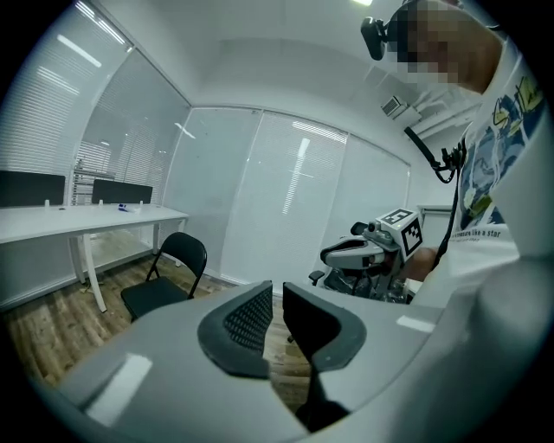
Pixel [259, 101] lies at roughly 143 centimetres from the camera.
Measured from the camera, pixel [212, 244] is 160 centimetres away.
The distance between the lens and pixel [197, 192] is 155 centimetres.
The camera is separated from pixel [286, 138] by 146 centimetres.
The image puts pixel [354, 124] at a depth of 141 centimetres.
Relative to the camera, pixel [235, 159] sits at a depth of 149 centimetres.
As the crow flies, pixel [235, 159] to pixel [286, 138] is 68 centimetres.
